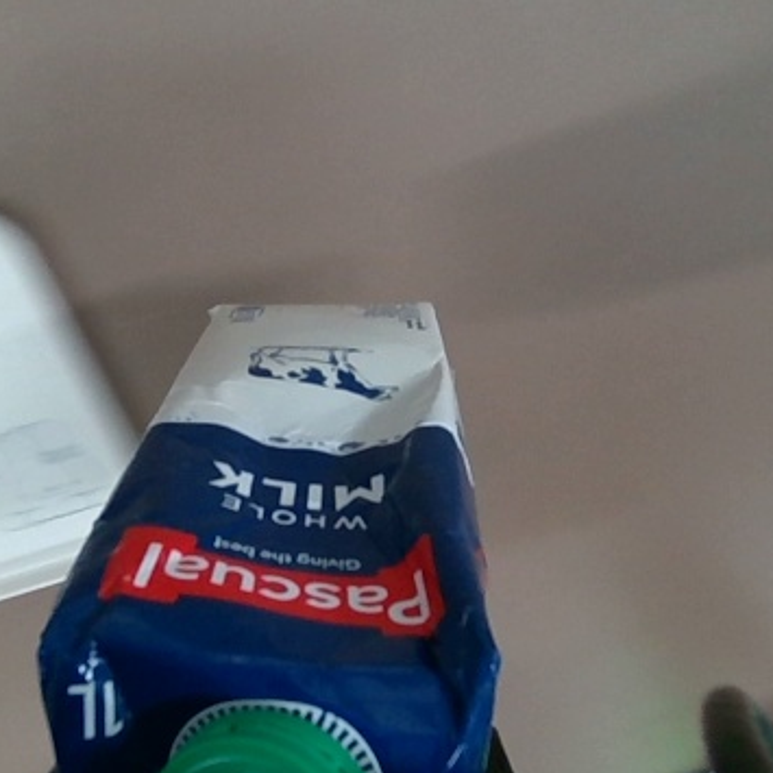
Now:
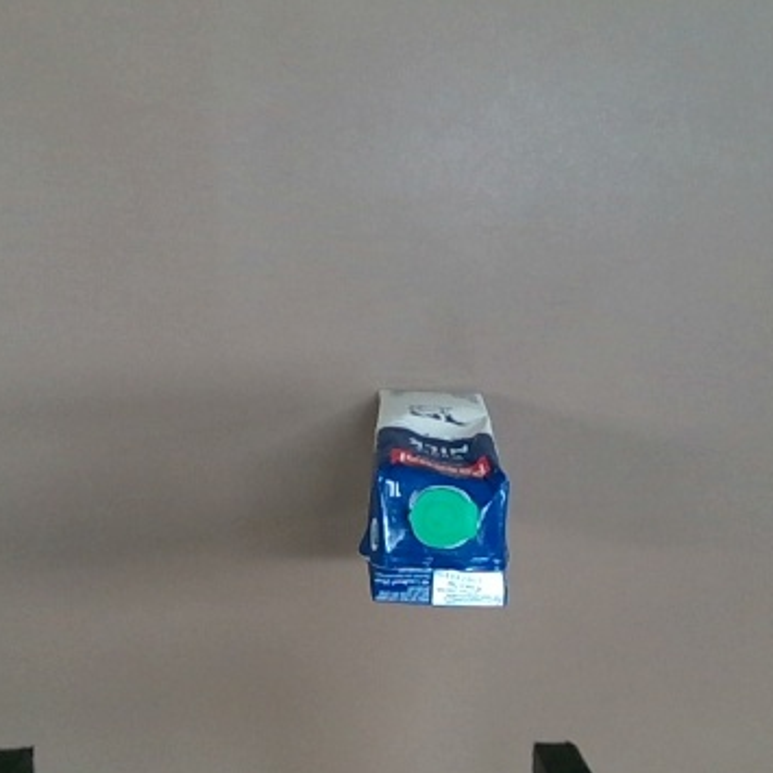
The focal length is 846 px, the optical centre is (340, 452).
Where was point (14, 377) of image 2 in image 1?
[255, 299]
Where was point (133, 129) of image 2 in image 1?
out of view
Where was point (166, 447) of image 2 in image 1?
[490, 329]
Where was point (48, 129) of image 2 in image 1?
out of view
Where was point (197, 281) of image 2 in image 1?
[499, 73]
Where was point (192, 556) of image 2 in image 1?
[546, 454]
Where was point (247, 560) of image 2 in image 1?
[619, 439]
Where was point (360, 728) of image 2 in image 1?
out of view
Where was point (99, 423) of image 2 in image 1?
hidden
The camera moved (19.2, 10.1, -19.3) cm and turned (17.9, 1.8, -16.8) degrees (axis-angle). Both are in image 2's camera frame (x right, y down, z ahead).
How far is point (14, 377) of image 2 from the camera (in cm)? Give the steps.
Match in image 1: (255, 299)
Lens distortion: small
Without the rotation = (255, 299) rotated by (-17.9, -1.8, 16.8) degrees = (238, 540)
Disparity in x = 238 - 14 = 224 px
Pixels from centre = 238 - 340 = -102 px
Depth = (focal length * move right - pixels from centre * move ahead) / disparity = (846 * 19.2 - (-102) * (-19.3)) / 224 = (16243.2 - 1968.6) / 224 = 14274.6 / 224 = 63.7 cm
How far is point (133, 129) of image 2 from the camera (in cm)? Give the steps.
Match in image 1: out of view, so can't triangulate
Depth ~ 58.7 cm
